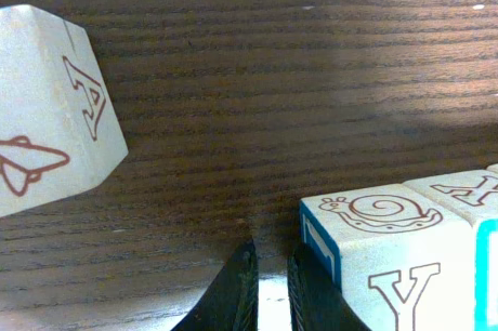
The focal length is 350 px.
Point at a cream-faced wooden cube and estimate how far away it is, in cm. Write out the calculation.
Location: (390, 242)
Edge pixels: (318, 257), (472, 257)
Size in pixels = 472 - 318 = 154 px
True size: about 3.3 cm
Distance from the camera = focal length * true size / size in pixels = 350 * 3.3 / 154 = 7.5 cm
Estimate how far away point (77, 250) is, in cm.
8.8
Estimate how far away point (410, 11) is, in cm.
9.5
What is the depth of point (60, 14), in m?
0.08
